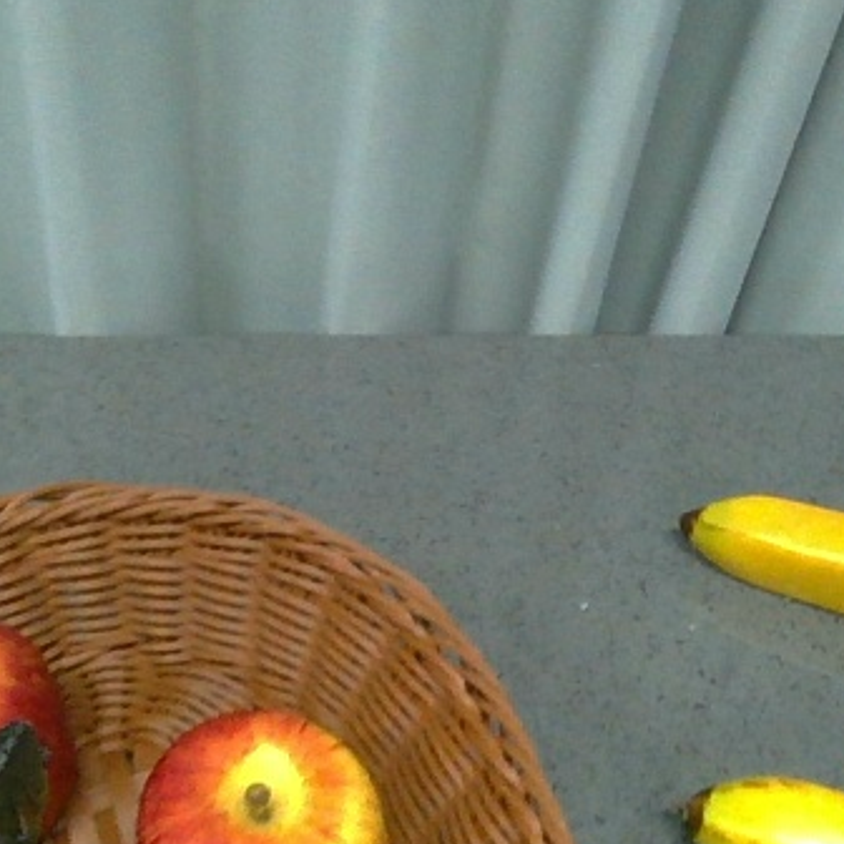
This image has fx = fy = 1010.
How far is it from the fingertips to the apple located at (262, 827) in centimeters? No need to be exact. About 17 cm
